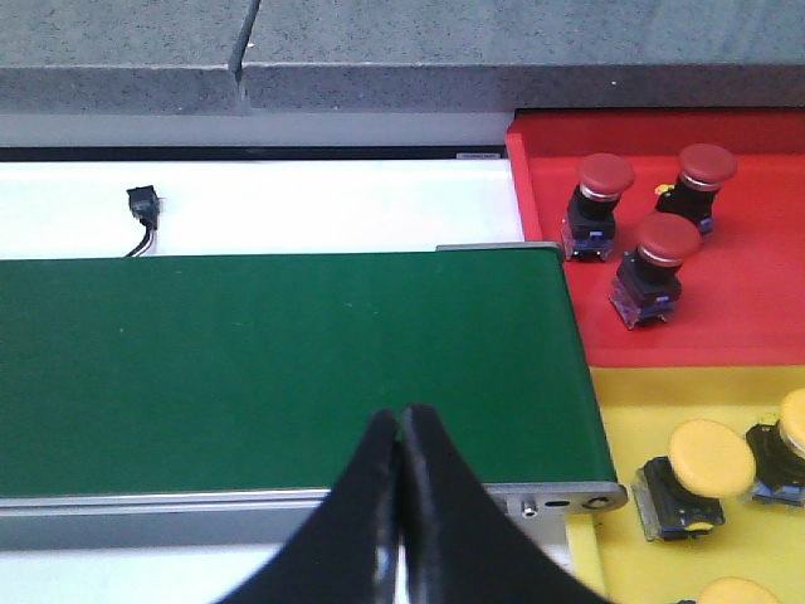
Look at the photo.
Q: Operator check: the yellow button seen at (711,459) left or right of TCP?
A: To center on the yellow button seen at (711,459), the arm must translate right.
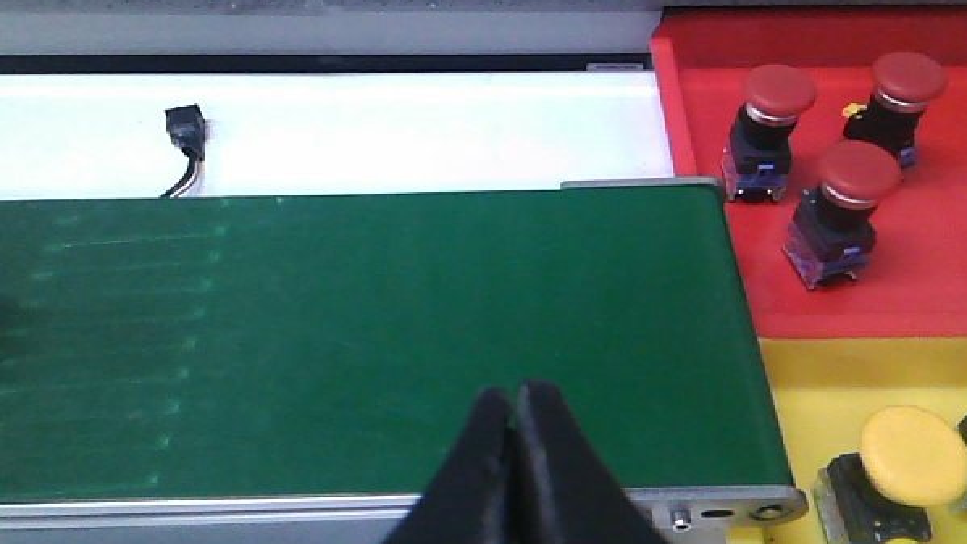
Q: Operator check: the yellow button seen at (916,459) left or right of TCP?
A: To center on the yellow button seen at (916,459), the arm must translate right.
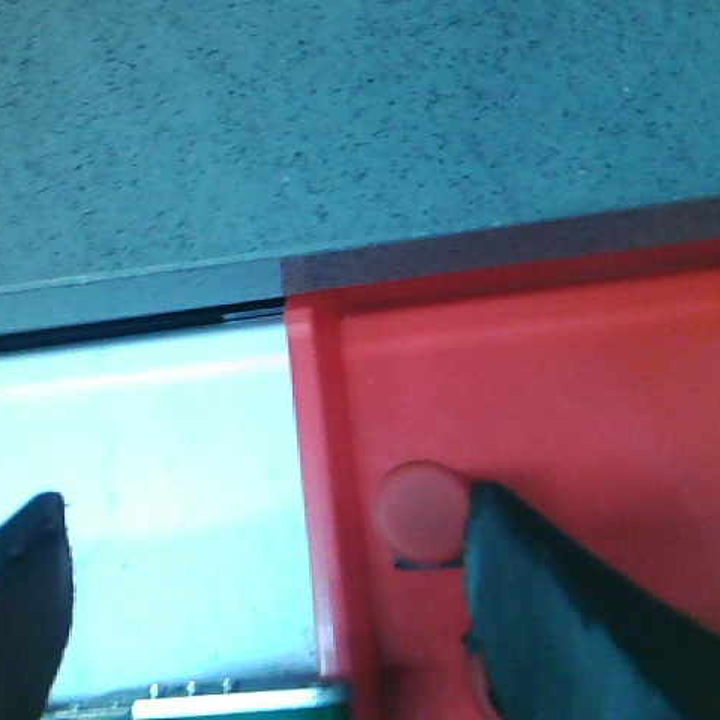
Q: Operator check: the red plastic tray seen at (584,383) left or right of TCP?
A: To center on the red plastic tray seen at (584,383), the arm must translate right.
